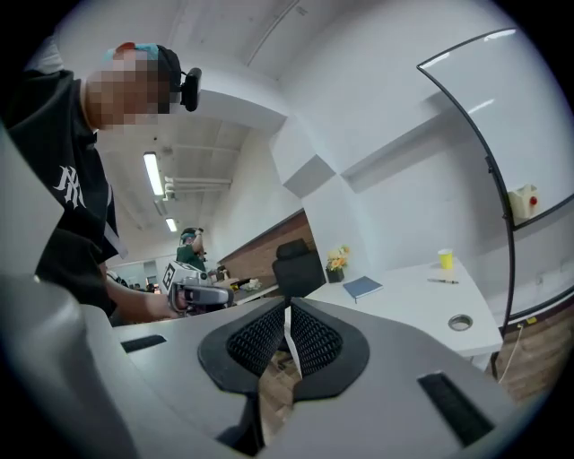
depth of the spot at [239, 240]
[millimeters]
The depth is 2673mm.
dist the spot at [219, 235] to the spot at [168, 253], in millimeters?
They're about 2301mm apart.
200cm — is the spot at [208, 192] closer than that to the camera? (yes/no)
no
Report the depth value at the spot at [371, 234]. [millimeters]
About 926mm from the camera.
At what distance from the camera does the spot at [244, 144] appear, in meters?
It's roughly 2.055m from the lens.
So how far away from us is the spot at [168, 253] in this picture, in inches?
Maybe 152.4in.
